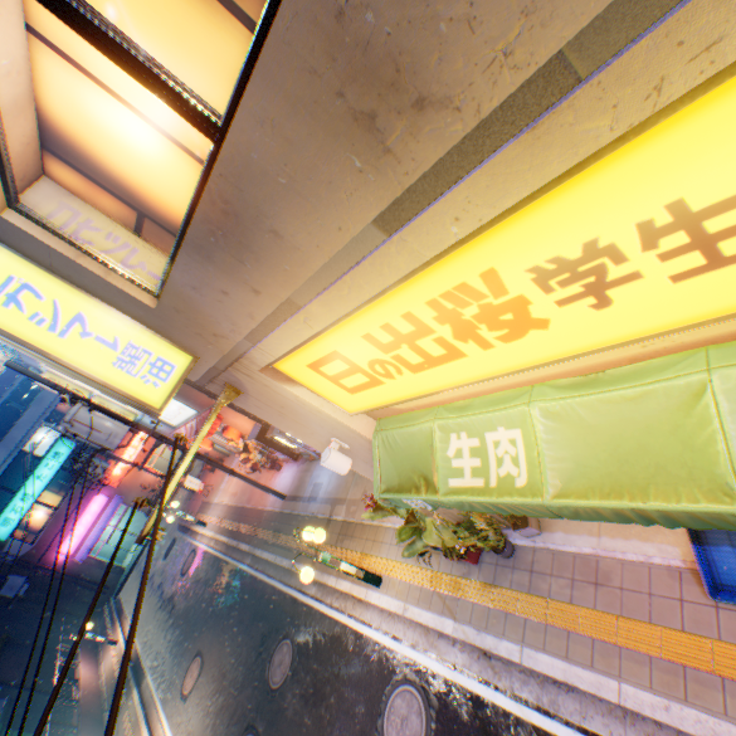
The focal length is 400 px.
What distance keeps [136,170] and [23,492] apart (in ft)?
123

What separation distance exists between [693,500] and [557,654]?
441 cm

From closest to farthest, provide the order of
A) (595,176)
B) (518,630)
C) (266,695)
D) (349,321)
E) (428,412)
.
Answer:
(595,176) < (349,321) < (428,412) < (518,630) < (266,695)

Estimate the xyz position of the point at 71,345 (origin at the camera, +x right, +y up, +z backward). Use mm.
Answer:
(-3458, 272, -4637)

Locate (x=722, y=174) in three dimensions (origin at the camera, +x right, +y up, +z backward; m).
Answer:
(1.55, 0.85, -1.75)

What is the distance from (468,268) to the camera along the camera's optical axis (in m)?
2.69

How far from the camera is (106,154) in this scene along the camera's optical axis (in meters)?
3.61

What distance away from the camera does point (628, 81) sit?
149cm

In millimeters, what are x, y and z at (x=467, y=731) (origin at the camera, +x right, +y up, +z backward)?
(1518, -5562, -6374)

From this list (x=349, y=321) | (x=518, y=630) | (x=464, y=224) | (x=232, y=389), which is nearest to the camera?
(x=464, y=224)

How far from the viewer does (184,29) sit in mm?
2453

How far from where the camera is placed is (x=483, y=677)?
21.6 feet

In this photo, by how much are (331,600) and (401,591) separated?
9.54 ft

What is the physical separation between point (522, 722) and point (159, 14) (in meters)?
8.69

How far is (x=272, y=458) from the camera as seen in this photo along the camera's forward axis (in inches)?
740

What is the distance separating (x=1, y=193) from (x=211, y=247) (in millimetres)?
2378

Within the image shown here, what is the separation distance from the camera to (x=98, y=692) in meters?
20.4

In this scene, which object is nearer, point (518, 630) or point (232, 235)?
point (232, 235)

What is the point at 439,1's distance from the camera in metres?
1.47

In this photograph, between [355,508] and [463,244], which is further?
[355,508]

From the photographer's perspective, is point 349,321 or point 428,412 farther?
point 428,412

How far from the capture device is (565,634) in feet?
19.1

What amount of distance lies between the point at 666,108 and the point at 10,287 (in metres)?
5.93
